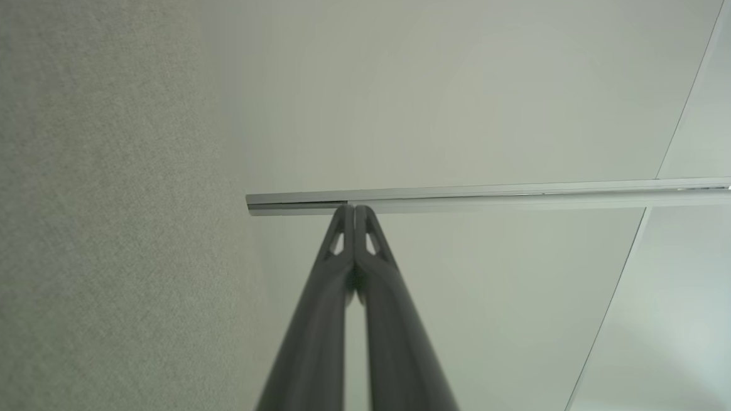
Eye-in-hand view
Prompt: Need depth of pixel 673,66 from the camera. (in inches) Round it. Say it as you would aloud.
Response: twenty-three inches

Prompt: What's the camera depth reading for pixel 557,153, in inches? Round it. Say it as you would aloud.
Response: twenty-seven inches

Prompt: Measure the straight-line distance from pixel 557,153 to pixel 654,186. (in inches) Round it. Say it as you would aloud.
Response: eleven inches

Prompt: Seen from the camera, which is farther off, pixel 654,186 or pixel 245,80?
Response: pixel 654,186

